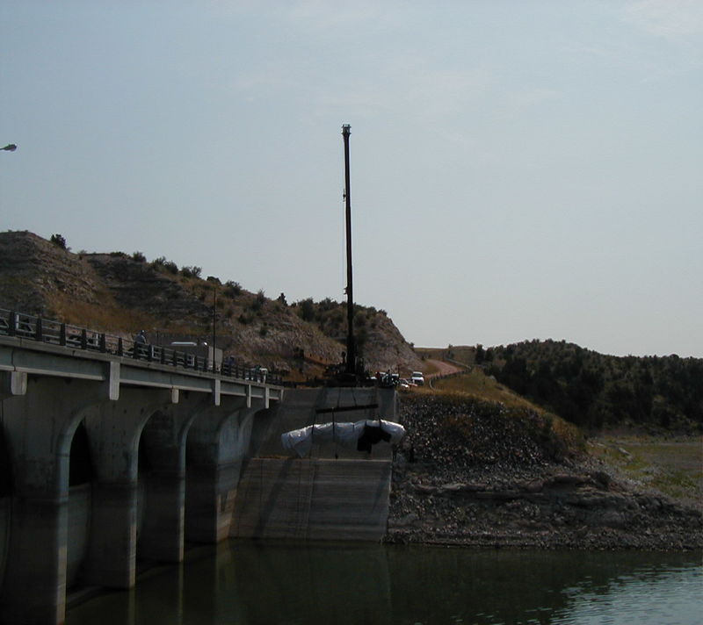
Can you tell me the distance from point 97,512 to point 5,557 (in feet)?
21.2

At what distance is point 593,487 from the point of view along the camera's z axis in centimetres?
5306

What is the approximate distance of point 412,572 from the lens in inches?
1719

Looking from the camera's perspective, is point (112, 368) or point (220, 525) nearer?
point (112, 368)

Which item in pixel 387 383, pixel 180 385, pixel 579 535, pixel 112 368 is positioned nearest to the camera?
pixel 112 368

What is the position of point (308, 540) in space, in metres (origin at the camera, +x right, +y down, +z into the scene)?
(-2.52, 13.46, 50.94)

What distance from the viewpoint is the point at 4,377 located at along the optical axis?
26.8 m

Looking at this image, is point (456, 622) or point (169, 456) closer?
point (456, 622)

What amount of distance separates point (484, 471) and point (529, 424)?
651 cm

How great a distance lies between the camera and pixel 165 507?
147ft

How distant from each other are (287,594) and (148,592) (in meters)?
6.23

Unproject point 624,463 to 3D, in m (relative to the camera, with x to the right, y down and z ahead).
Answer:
(21.44, 11.91, 67.81)

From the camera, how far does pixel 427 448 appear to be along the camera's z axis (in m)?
57.4

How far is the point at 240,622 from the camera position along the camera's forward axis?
1380 inches

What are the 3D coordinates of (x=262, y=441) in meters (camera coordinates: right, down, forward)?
(-6.06, 8.75, 58.62)

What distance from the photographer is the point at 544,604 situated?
37.9m

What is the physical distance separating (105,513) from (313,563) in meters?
12.3

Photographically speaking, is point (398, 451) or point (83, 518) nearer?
point (83, 518)

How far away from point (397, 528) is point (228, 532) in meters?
10.2

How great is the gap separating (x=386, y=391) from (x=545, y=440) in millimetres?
11348

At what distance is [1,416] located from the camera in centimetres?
3331

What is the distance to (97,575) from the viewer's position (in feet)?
124

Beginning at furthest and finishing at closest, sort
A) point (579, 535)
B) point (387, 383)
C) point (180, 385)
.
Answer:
point (387, 383), point (579, 535), point (180, 385)
